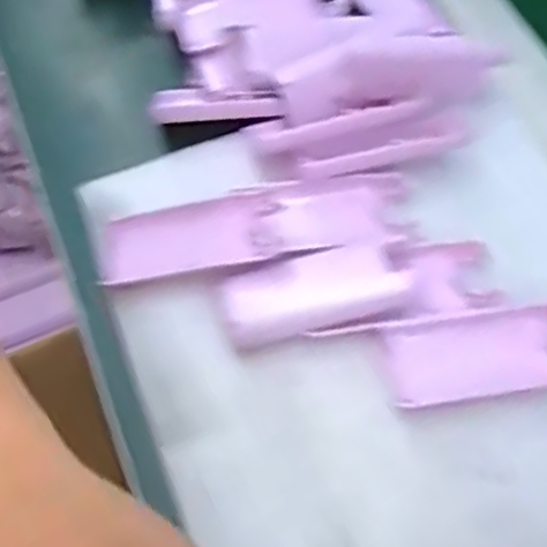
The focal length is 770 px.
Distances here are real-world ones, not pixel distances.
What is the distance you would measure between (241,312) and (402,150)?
0.131 m

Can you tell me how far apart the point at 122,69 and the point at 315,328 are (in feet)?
0.900

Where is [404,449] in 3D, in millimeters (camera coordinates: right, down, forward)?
(65, 86, 394)

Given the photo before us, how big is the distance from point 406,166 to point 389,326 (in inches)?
3.81

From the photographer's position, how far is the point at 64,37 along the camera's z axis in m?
0.561

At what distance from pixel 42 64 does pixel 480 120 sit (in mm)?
325

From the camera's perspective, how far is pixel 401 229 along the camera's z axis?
0.427 metres

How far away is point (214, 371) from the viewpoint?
404 millimetres

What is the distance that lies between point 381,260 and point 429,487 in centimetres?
11.5

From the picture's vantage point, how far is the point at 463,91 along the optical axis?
44.7 centimetres

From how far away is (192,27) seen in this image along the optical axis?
1.572 ft

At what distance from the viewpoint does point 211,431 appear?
0.401 meters

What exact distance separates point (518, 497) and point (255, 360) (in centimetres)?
14.1

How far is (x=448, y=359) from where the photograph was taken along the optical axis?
401 millimetres

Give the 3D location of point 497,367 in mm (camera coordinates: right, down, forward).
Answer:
(113, 46, 399)

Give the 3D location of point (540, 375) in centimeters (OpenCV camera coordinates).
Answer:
(13.3, 4.9, 39.5)

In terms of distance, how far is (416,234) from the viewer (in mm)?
428

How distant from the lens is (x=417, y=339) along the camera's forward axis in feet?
1.326
